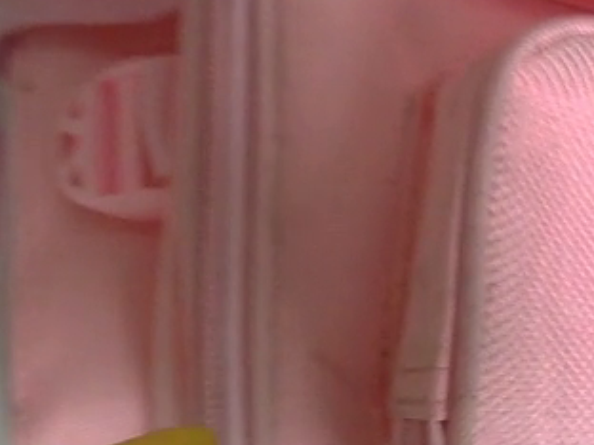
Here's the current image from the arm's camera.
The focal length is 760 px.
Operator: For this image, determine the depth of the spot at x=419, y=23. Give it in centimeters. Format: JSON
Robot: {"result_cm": 15}
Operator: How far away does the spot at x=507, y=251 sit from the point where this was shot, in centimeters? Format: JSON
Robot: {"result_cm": 13}
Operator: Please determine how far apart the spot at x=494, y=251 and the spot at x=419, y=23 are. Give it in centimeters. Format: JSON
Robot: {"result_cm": 5}
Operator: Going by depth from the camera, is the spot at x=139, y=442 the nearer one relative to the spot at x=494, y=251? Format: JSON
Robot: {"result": true}
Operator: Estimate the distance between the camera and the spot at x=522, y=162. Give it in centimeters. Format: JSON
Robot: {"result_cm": 13}
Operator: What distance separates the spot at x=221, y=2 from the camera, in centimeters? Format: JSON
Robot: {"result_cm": 13}
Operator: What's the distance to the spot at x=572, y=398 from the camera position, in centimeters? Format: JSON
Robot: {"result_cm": 13}
